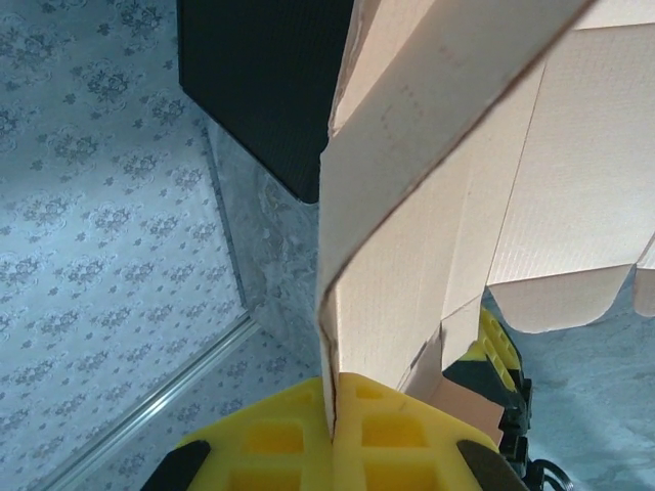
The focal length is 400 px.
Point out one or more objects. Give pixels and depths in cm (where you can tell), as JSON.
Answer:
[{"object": "case", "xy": [261, 72], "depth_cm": 33.2}, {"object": "box", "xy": [430, 235]}]

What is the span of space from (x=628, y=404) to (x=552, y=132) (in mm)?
307

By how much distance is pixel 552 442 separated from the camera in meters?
0.449

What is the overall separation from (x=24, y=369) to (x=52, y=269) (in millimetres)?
168

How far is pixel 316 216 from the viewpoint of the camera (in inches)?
20.24

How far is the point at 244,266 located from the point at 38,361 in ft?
1.151

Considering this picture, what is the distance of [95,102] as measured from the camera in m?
0.474

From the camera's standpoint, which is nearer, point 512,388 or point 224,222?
point 512,388

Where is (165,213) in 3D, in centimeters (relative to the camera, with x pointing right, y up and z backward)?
(-26.0, 5.2, -63.2)

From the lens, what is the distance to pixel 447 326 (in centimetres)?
22.8

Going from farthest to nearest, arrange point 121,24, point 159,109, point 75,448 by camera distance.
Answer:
point 75,448 → point 159,109 → point 121,24

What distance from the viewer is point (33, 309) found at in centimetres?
54.0

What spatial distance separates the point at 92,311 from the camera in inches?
24.30

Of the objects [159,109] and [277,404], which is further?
[159,109]

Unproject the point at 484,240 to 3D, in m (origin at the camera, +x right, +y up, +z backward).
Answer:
(0.080, 0.003, -0.206)

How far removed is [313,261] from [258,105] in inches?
10.62

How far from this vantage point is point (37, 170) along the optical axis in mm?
462

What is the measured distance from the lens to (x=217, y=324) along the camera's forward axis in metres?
0.889
